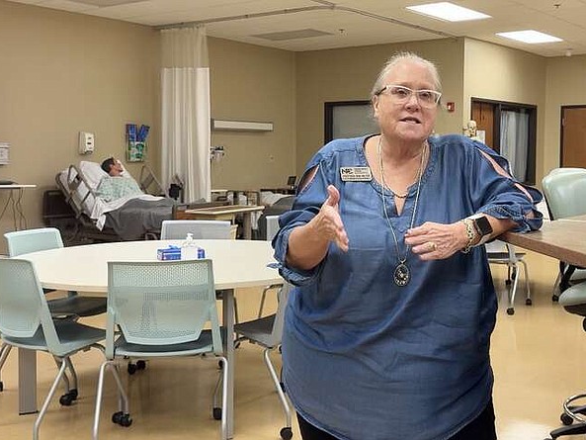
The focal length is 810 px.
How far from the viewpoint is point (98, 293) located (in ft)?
11.6

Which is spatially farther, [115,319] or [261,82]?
[261,82]

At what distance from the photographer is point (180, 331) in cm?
341

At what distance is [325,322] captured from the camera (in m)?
1.90

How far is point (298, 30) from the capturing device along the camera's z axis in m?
10.2

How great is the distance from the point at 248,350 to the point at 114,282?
2.02 meters

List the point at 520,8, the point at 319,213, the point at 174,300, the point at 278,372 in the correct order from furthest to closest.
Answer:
the point at 520,8 → the point at 278,372 → the point at 174,300 → the point at 319,213

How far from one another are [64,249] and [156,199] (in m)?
3.89

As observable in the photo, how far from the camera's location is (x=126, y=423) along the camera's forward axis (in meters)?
3.81

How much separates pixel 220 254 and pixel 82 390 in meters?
1.03

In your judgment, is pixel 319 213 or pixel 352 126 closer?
pixel 319 213

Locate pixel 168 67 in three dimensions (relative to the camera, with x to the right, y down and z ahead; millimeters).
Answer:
(-1471, -1800, 9644)

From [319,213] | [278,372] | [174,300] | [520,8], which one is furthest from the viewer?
[520,8]

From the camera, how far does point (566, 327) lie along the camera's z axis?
5.68 meters

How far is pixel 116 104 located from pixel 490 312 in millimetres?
8298

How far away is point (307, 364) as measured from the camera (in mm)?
1954

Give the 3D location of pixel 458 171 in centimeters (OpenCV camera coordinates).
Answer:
(39, -11, 191)

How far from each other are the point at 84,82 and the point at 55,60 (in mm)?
438

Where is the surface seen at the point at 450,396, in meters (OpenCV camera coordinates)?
(0.36, 0.40, 1.85)

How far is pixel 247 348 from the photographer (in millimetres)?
5277

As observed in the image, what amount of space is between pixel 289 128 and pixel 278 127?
0.28 meters

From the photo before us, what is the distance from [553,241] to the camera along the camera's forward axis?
1661 millimetres

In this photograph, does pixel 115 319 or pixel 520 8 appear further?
pixel 520 8
